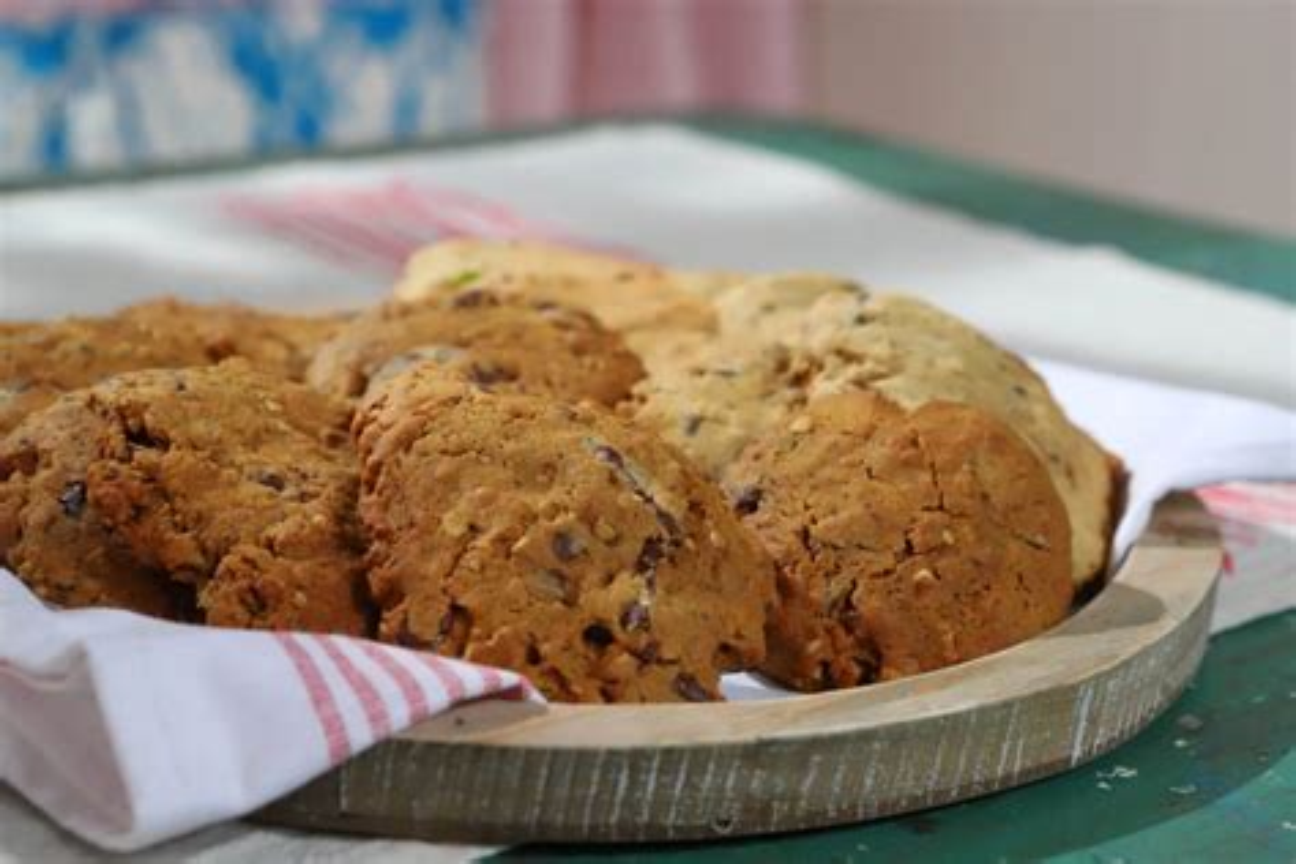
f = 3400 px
Query: How far is the round wooden platter at pixel 799,734 located from the cookie at pixel 873,359 (centimeters)?
Result: 14.9 centimetres
Query: Please determine how far apart the spot at 58,529 and the spot at 1032,734 are. (Unit: centimeters)
Result: 21.7 centimetres
Query: From the camera, how far is the cookie at pixel 873,359 (centimeters)?
Result: 82.7 centimetres
Query: The round wooden platter is how far from the camera (centimeters)?
Result: 70.4 centimetres
Query: What's the 3D distance the spot at 482,589 to the spot at 835,663 (centimeters)?
Result: 8.6 centimetres
Query: Is the spot at 58,529 out past 39 centimetres from the camera?
Result: Yep
